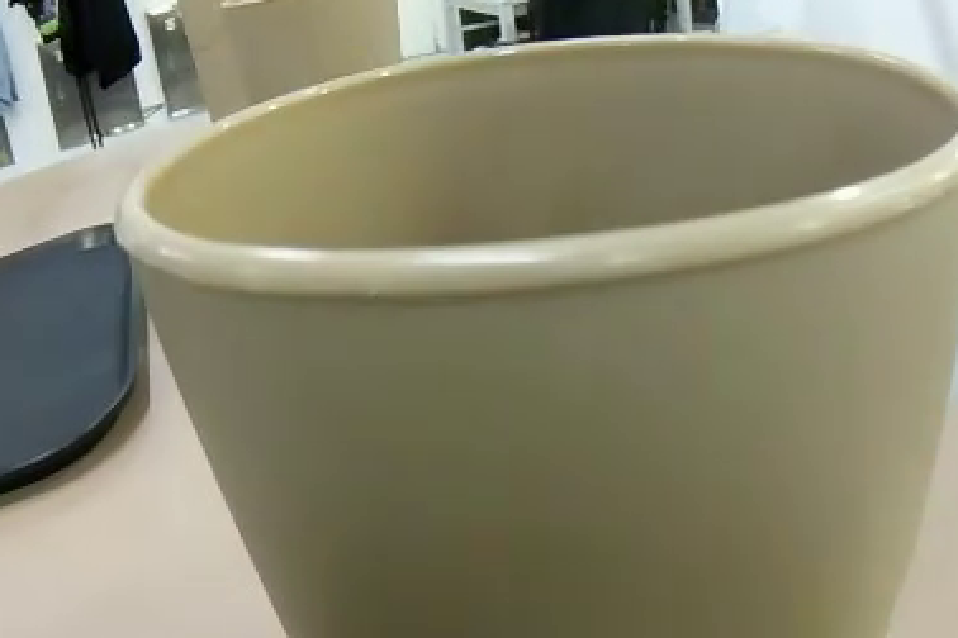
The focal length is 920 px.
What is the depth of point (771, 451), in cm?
6.3
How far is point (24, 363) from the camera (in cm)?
42.4
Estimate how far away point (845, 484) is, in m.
0.069
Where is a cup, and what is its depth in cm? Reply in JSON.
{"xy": [558, 340], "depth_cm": 5.4}
